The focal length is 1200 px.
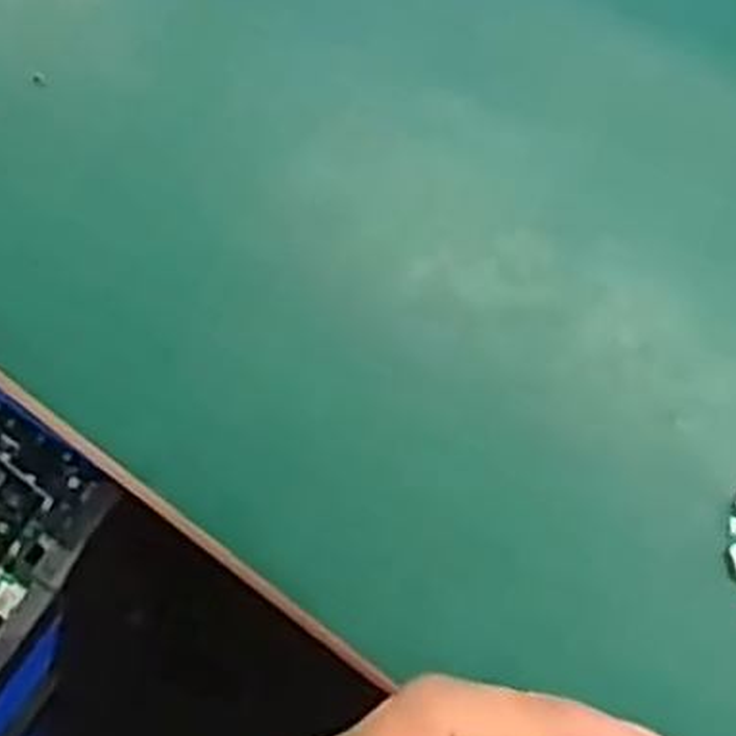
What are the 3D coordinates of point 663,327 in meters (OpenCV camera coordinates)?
(0.098, -0.015, 0.419)

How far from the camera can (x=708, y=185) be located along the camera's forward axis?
0.433 m

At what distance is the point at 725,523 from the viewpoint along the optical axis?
0.398 metres

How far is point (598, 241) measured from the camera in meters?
0.432

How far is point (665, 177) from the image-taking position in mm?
435

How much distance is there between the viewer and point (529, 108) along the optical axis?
44.9 centimetres

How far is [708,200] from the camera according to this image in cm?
43.1

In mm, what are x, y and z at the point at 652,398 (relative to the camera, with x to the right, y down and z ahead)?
(92, 8, 412)

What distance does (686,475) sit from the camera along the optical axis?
0.404m

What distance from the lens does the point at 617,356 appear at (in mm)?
419

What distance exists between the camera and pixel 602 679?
1.333ft
